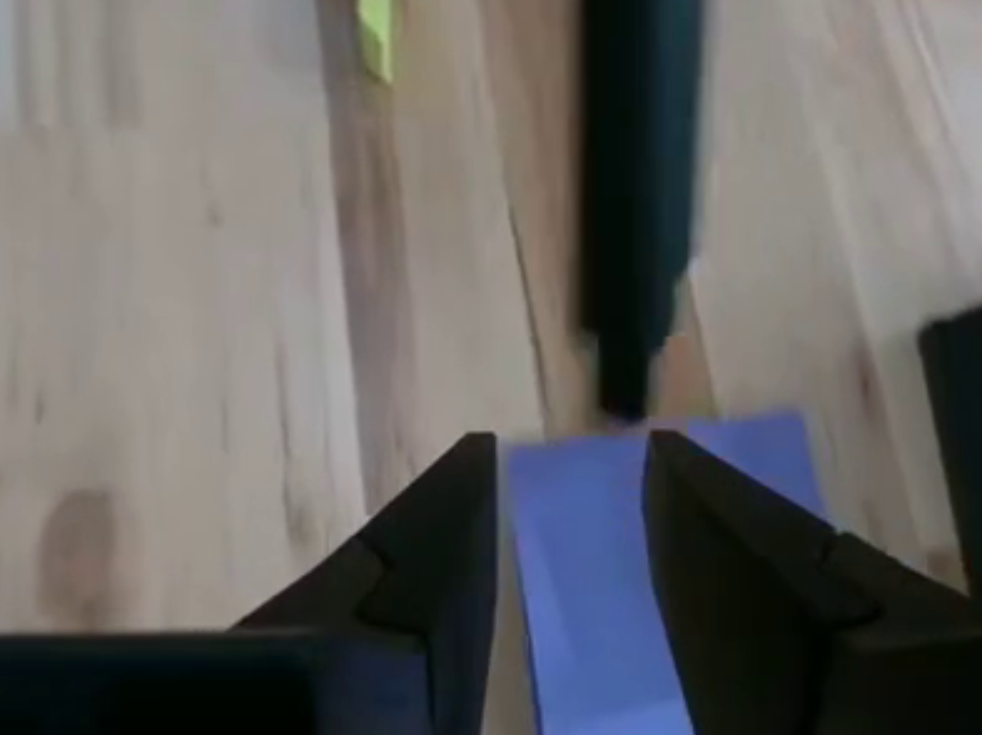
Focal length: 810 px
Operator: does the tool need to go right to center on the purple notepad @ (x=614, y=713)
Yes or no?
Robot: yes
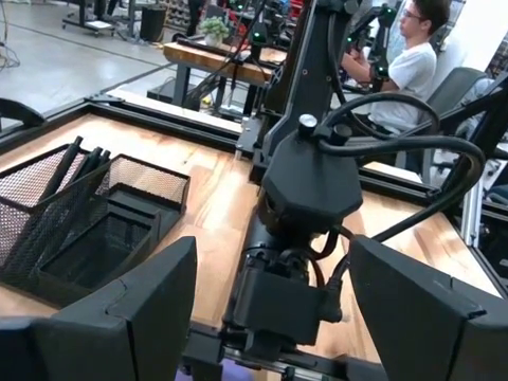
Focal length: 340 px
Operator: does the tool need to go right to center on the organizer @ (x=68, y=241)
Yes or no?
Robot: no
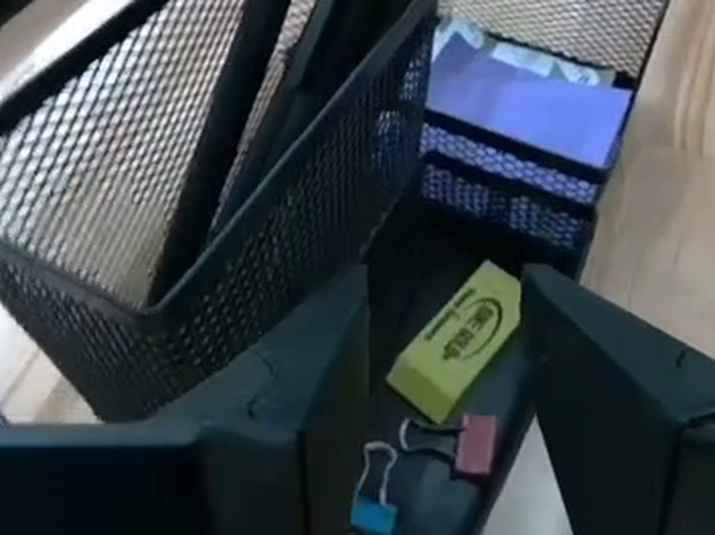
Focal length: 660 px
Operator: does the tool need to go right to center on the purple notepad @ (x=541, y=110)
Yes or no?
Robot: yes
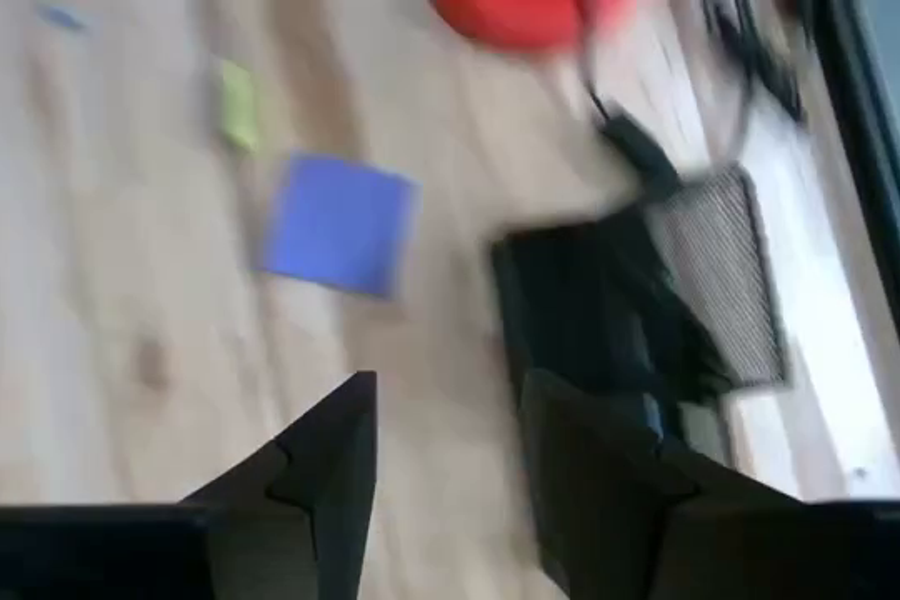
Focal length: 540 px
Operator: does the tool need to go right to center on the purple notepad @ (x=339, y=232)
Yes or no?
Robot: no
